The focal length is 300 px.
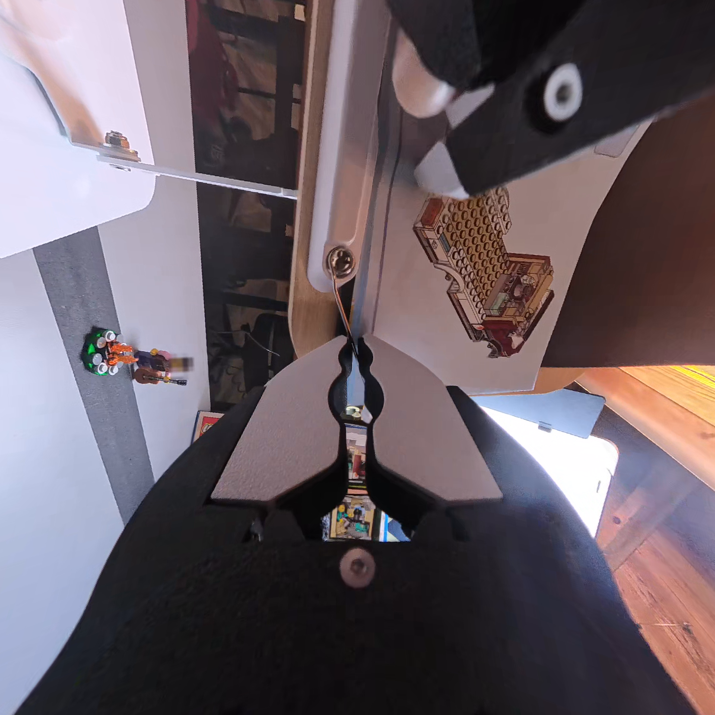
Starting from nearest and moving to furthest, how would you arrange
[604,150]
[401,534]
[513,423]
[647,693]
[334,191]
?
[647,693]
[334,191]
[604,150]
[513,423]
[401,534]

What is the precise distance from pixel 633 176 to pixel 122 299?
12.81 inches

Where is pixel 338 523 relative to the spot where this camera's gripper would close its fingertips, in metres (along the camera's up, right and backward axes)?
(-0.227, -0.025, -0.251)

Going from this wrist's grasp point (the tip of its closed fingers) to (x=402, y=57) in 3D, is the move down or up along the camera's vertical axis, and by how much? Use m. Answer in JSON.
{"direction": "up", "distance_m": 0.049}

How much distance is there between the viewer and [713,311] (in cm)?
18.4

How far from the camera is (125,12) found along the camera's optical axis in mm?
192

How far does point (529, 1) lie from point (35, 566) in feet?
1.044

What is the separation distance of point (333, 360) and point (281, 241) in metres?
1.131

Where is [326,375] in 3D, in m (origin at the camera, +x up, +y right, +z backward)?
(-0.006, -0.010, -0.100)

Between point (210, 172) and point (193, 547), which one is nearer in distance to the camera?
point (193, 547)

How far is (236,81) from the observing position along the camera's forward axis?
150.9 cm

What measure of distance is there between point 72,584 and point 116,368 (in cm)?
15.9

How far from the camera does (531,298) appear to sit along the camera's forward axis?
16.3 centimetres

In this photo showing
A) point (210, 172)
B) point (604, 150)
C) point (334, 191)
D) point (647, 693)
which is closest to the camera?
point (647, 693)

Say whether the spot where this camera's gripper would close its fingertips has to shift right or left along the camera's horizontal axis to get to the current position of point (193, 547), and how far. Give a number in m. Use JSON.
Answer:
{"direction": "left", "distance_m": 0.030}

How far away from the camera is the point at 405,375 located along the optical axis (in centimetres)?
10.1

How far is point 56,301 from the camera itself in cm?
17.3

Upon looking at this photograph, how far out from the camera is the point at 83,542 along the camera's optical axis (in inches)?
8.70

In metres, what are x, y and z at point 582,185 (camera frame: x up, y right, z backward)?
(0.081, 0.106, -0.141)

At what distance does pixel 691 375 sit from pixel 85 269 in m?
2.510

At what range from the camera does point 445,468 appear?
70 mm

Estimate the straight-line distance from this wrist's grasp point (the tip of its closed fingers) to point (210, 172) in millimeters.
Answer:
1656

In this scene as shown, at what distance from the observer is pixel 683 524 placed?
205.2cm

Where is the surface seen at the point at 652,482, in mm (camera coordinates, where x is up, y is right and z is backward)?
(-871, 2049, -2085)

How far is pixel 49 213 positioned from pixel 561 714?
254 millimetres

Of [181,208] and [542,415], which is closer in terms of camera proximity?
[181,208]

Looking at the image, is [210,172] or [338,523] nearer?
[338,523]
